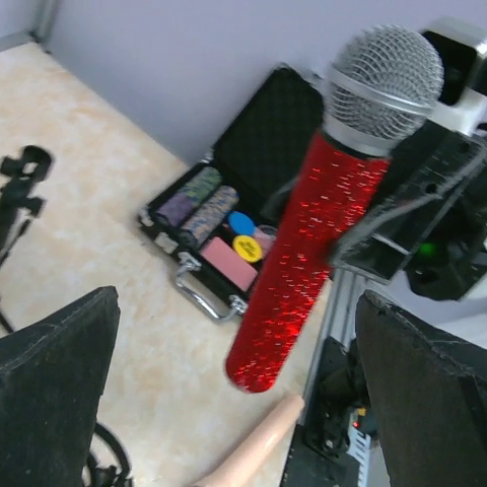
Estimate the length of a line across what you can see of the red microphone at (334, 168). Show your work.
Actual size ~ 20.6 cm
Endpoints: (231, 347), (413, 33)
Size in pixels = sqrt((413 - 231)**2 + (347 - 33)**2) = 363 px
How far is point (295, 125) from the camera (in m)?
0.74
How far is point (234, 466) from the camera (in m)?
0.50
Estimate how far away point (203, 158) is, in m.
0.78
